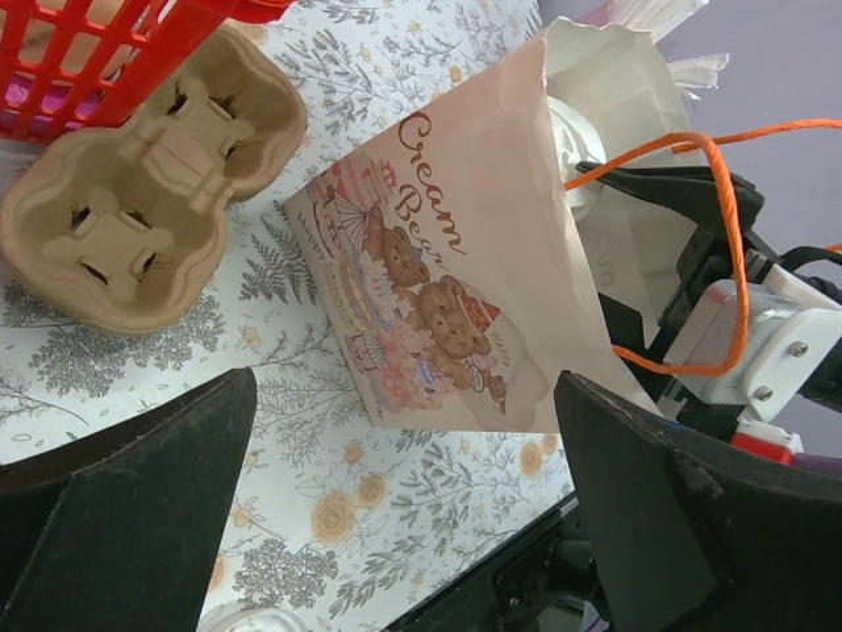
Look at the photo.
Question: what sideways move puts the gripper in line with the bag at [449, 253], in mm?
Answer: right by 23mm

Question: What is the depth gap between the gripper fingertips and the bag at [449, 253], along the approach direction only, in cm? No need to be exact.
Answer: 14cm

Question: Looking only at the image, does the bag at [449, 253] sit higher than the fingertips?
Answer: yes

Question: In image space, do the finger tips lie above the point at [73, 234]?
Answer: no

